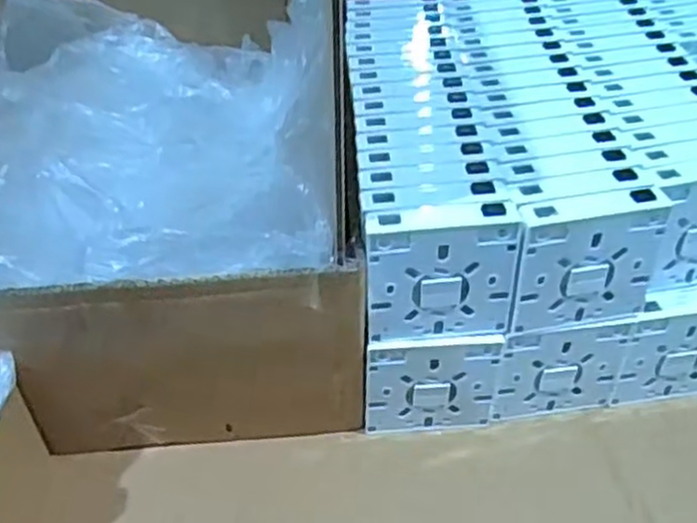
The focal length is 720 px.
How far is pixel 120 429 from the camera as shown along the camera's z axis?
471 millimetres

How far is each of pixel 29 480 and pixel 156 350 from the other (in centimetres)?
12.4

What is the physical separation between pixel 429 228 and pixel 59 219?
8.21 inches

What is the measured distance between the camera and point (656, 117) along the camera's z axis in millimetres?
477

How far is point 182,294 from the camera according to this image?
1.296 ft

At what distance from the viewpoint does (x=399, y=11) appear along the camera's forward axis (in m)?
0.606

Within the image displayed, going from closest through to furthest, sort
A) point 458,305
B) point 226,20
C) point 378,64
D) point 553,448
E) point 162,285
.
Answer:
point 162,285, point 458,305, point 553,448, point 378,64, point 226,20

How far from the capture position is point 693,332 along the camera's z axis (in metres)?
0.475

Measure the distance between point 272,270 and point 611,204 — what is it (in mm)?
194

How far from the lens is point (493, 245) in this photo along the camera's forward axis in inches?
15.77

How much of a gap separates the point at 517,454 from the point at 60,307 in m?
0.296

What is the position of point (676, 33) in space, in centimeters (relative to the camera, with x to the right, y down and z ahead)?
(25.9, -18.1, 56.8)

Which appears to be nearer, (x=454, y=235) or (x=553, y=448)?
(x=454, y=235)

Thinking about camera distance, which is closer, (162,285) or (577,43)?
(162,285)

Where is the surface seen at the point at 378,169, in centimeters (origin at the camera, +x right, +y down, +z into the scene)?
(1.8, -5.5, 43.4)

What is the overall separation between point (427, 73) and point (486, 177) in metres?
0.136

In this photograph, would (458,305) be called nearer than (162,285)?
No

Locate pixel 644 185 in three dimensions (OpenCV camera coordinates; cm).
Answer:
(17.0, -4.4, 41.3)

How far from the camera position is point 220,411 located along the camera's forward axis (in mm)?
473

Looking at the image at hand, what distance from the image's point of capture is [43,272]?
1.307 ft

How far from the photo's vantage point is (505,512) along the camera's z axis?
1.452ft

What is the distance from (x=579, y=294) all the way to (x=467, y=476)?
0.447 ft

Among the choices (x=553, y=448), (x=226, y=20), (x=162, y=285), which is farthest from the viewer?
(x=226, y=20)
